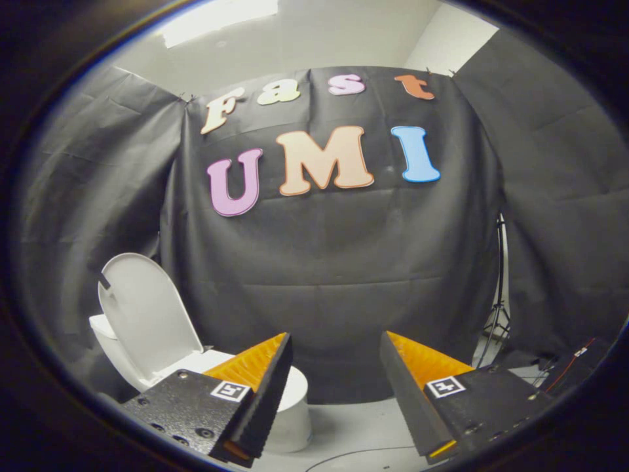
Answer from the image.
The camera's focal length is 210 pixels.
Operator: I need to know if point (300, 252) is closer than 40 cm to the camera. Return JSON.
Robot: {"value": false}
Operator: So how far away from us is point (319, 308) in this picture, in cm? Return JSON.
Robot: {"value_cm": 74.7}
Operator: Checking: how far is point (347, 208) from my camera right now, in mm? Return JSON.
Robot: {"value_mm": 738}
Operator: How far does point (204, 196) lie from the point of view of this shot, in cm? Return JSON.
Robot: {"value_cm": 88.2}
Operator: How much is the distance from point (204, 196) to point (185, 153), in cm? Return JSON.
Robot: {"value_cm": 35.2}
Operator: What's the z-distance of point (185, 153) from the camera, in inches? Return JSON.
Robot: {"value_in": 35.3}
